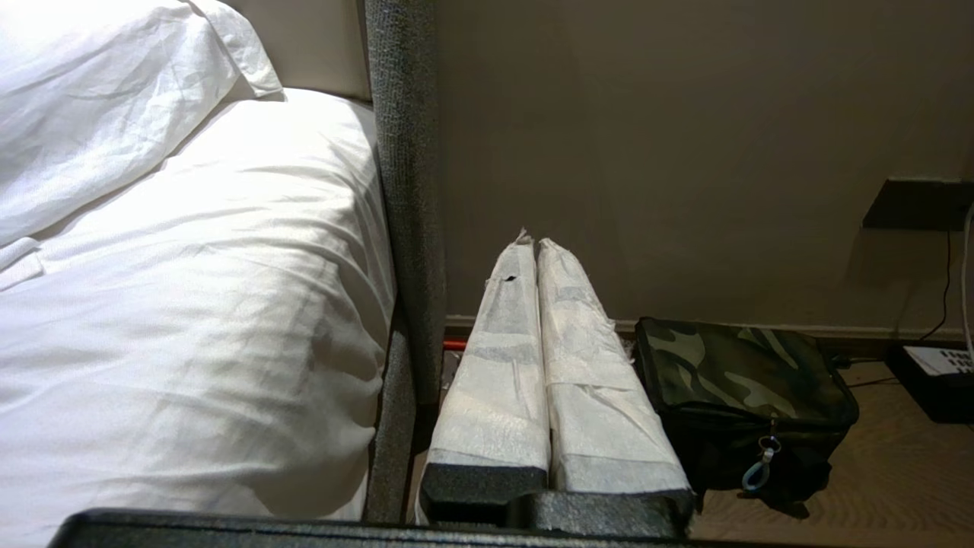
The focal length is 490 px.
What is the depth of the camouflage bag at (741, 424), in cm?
80.2
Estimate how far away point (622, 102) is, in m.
0.739
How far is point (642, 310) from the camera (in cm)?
99.7
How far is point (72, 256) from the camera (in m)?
0.311
